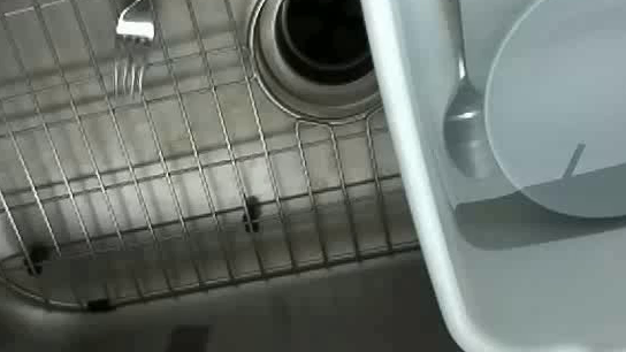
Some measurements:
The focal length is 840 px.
distance the round pale dish located at <618, 75> to pixel <102, 76>	15 inches
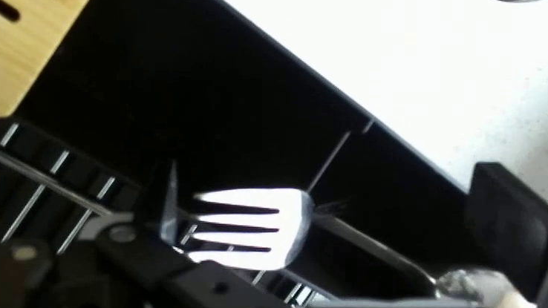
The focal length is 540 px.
distance pixel <67, 296> to the shiny metal fork located at <259, 229>	3 inches
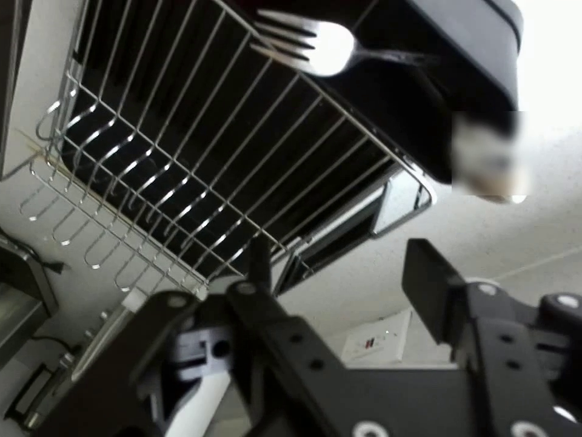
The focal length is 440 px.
distance the caddy located at <462, 43> to pixel <524, 105>	9 inches
